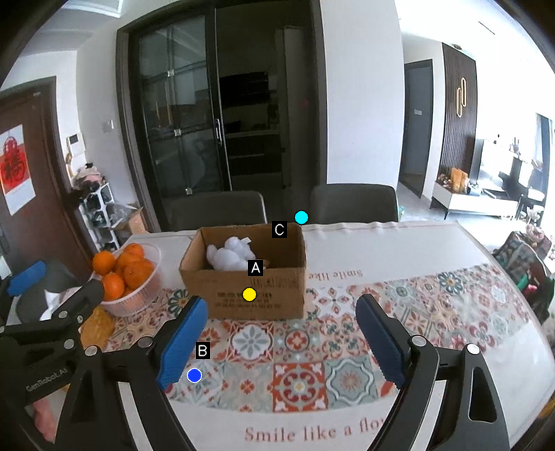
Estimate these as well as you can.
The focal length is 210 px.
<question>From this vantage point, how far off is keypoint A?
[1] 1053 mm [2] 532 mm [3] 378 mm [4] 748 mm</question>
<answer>3</answer>
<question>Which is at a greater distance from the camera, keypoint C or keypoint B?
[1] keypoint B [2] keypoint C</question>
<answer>2</answer>
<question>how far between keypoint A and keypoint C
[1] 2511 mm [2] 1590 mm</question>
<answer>2</answer>
